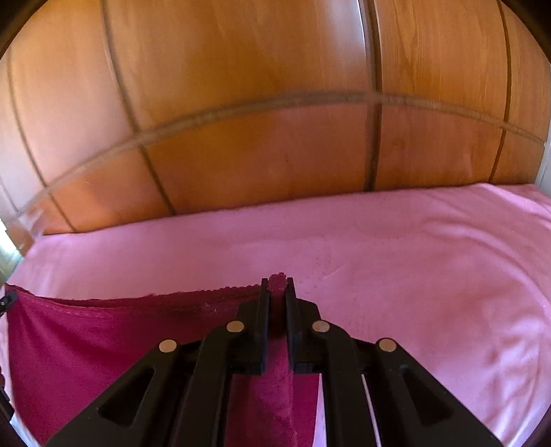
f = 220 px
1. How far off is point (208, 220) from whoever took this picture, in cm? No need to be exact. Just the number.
33
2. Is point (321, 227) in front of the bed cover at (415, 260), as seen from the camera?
no
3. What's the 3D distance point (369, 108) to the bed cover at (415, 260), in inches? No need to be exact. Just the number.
8
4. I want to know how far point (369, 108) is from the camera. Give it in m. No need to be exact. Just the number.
0.25
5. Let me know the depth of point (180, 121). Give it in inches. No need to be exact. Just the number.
11
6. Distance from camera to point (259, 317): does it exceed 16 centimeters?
no
